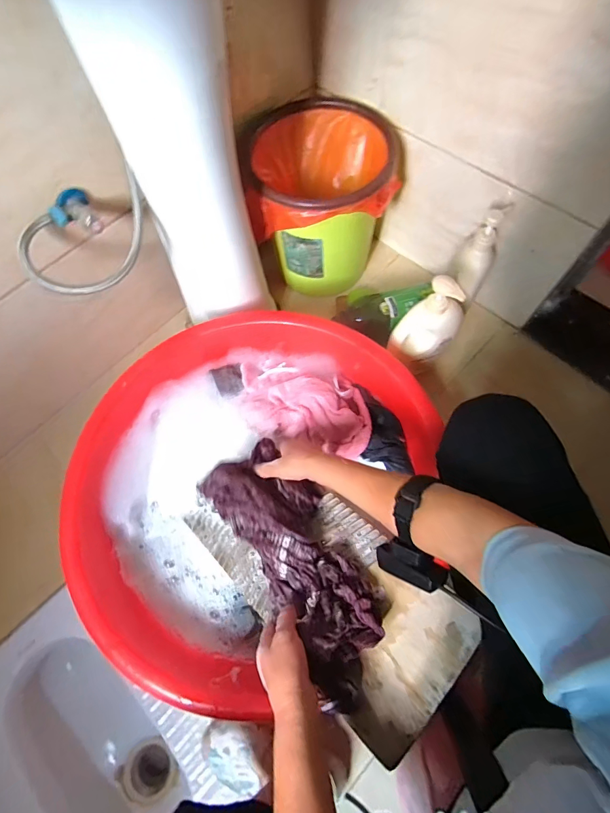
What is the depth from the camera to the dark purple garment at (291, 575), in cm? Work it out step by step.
Edge pixels: (215, 467), (355, 706)
Physical size across the line of sight ≈ 37.7 cm
Apparent size = sqrt((355 - 215)^2 + (706 - 467)^2) = 277 px
Focal length ≈ 390 px
Distance = focal length * physical size / apparent size = 390 * 37.7 / 277 = 53.1 cm
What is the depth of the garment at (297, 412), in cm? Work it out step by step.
Edge pixels: (242, 383), (371, 417)
Physical size across the line of sight ≈ 23.7 cm
Apparent size = sqrt((371 - 242)^2 + (417 - 383)^2) = 133 px
Distance = focal length * physical size / apparent size = 390 * 23.7 / 133 = 69.5 cm
